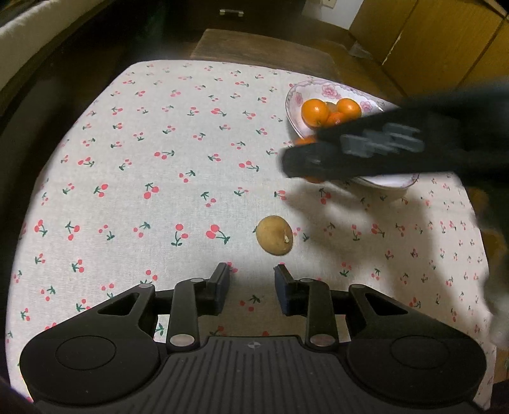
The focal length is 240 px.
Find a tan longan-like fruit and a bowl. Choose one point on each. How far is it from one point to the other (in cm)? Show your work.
Tan longan-like fruit: at (274, 235), depth ≈ 17.5 cm
Bowl: at (296, 102), depth ≈ 26.0 cm
Gap in the image plane ≈ 15.4 cm
Depth gap = 26.0 − 17.5 = 8.5 cm
Distance = √(gap in the image plane² + depth gap²) = √(15.4² + 8.5²) = 17.6 cm
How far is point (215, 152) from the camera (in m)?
0.224
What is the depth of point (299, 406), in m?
0.038
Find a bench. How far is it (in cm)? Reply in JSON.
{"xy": [134, 191], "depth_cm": 18.4}
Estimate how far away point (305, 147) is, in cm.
12.6
